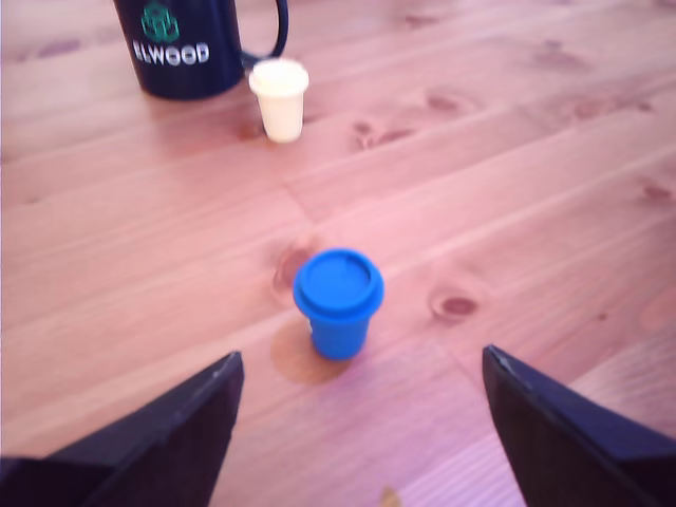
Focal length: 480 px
Estimate, in the real 3D scene, the distance from the cream capsule at column 281, row 98 to the bright blue capsule at column 339, row 301. Tell me briefly.
=> About 16.5cm apart.
What gripper opening do I need for the bright blue capsule at column 339, row 301? Tell me briefly.
=> Best guess: 3.4cm.
I'm wondering how far the wooden table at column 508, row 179 is from the black cup at column 190, row 43. Tell me briefly.
=> The distance is about 22.9cm.
